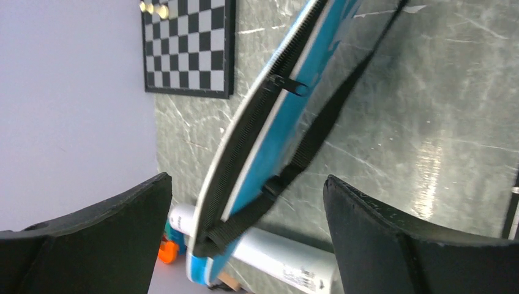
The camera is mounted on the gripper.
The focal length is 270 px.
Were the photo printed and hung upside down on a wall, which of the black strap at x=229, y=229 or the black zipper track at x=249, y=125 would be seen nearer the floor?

The black zipper track

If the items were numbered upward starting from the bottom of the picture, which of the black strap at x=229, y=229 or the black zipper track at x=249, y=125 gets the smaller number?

The black strap

